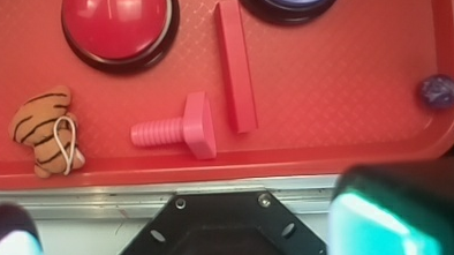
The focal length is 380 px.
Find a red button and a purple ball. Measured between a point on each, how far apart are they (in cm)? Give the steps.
Red button: at (118, 9), depth ≈ 25.7 cm
Purple ball: at (437, 90), depth ≈ 28.0 cm
Offset in the image plane ≈ 24.3 cm
Depth offset = 28.0 - 25.7 = 2.3 cm
Distance = √(offset in the image plane² + depth offset²) = √(24.3² + 2.3²) = 24.4 cm
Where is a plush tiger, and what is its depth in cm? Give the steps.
Position in the image: (47, 129)
Opposite edges: (37, 96), (53, 175)
Size in the image = √((53 - 37)² + (175 - 96)²) = 81 px
Actual size ≈ 5.6 cm
Depth = focal length · actual size / size in the image = 380 · 5.6 / 81 = 26.3 cm
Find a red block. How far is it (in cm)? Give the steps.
Position in the image: (235, 64)
Opposite edges: (226, 0), (246, 133)
Size in the image = √((246 - 226)² + (133 - 0)²) = 134 px
Actual size ≈ 9.4 cm
Depth = focal length · actual size / size in the image = 380 · 9.4 / 134 = 26.7 cm
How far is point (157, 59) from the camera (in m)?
0.28
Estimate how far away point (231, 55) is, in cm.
26.4
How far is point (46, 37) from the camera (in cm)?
29.1
